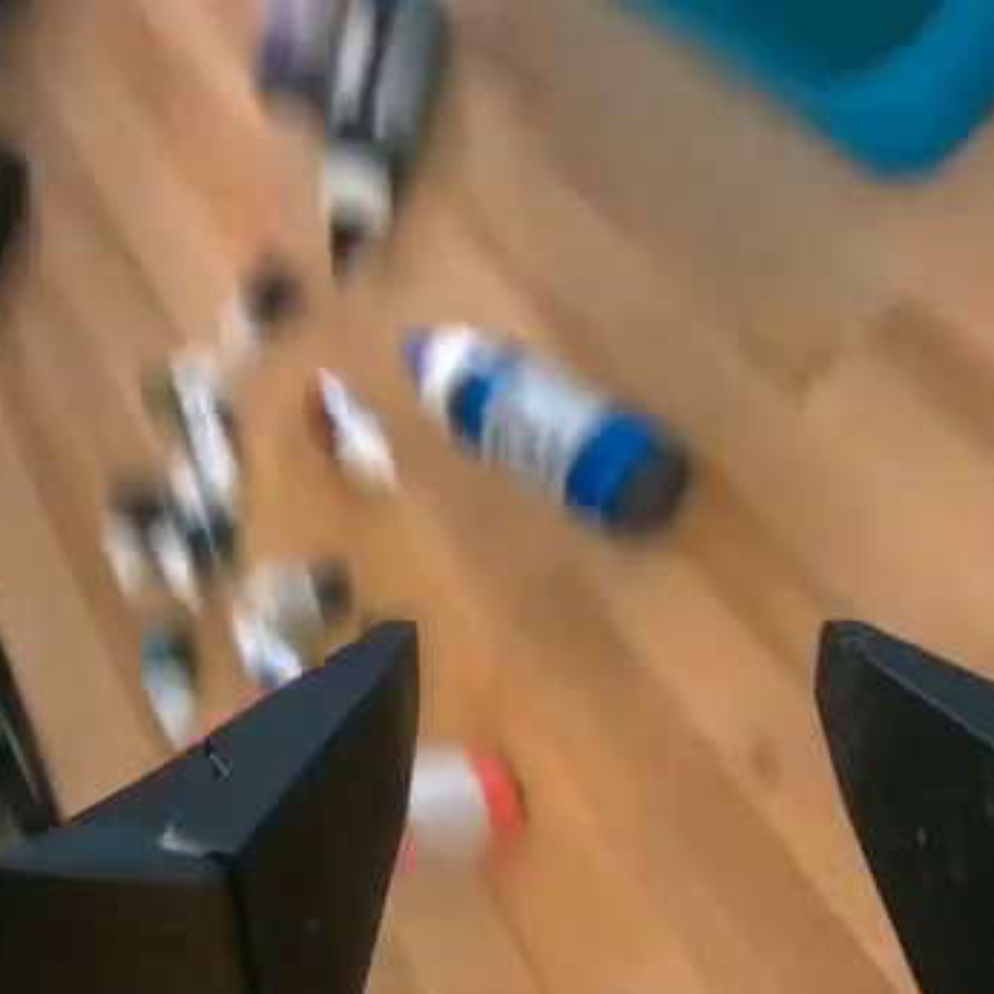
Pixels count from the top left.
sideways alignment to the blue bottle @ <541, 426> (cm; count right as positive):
-1.4
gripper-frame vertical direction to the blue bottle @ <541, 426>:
down
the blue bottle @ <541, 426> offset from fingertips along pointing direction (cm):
18.3
